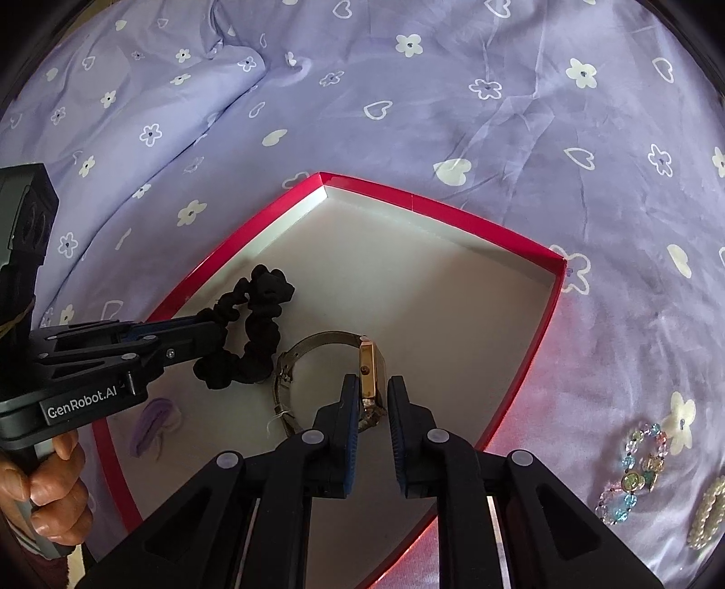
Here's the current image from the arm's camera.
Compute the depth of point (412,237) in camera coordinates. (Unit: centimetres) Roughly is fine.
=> 19 cm
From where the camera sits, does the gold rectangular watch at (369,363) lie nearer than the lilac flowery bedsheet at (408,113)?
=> yep
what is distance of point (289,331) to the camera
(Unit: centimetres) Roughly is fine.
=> 17 cm
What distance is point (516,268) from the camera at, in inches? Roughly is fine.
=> 6 in
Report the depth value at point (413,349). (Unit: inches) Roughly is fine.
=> 6 in
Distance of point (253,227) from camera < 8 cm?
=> nope
